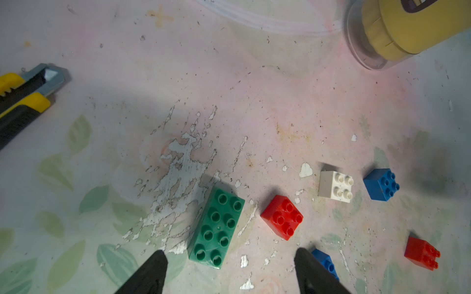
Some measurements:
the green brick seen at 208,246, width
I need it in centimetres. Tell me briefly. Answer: roughly 3.4 centimeters
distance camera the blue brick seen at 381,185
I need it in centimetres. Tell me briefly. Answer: About 22.2 centimeters.
